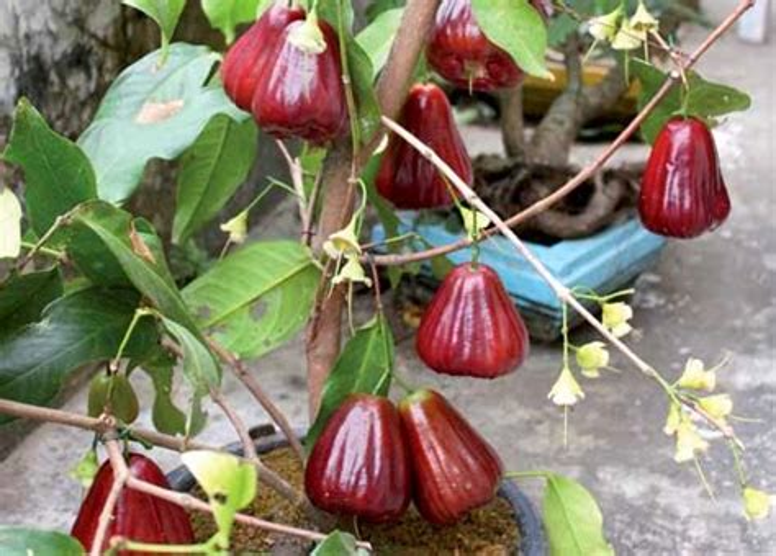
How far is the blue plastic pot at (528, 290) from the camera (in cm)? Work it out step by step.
Opposite edges: (371, 239), (665, 244)
Physical size ≈ 25.9 cm
Size in pixels = √((665 - 371)² + (244 - 239)²) = 294 px
Focal length ≈ 1860 px
Distance from the camera = focal length · physical size / size in pixels = 1860 · 25.9 / 294 = 163.9 cm
